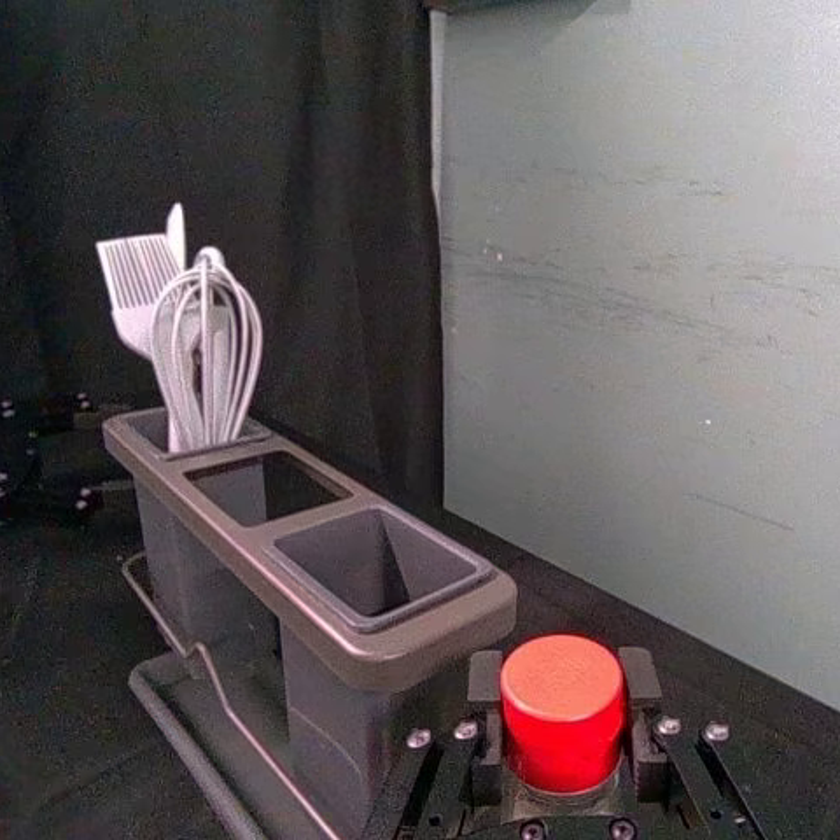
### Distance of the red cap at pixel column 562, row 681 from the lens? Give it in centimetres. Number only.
13.9

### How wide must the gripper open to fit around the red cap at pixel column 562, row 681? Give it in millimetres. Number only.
24

